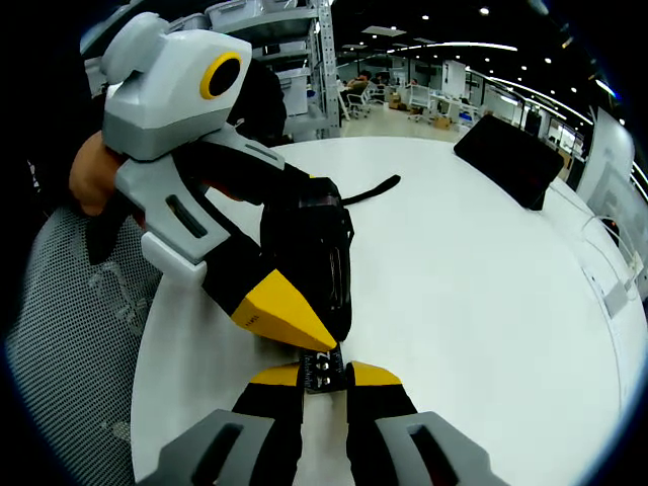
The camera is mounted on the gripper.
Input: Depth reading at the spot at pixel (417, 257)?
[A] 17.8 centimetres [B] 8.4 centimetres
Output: A
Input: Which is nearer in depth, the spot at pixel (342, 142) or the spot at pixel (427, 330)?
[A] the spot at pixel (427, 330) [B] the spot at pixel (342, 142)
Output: A
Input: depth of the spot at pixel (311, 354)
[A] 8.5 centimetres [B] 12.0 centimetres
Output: B
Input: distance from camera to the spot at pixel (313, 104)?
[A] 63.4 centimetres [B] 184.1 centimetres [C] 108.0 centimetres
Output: C
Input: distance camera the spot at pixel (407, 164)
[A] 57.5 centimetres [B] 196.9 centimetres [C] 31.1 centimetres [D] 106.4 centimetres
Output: C
